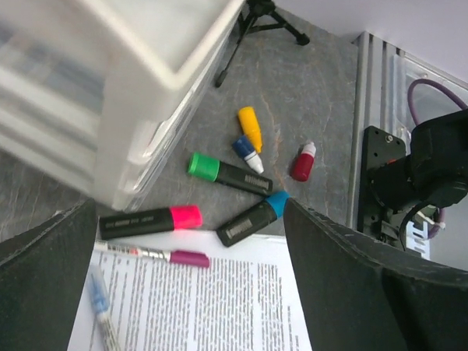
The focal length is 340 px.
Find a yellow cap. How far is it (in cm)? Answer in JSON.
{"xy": [248, 114], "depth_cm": 43.2}
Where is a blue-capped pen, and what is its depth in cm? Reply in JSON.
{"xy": [98, 293], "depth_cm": 30.4}
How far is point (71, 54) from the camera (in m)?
0.15
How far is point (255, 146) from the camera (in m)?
0.42
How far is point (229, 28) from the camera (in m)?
0.20
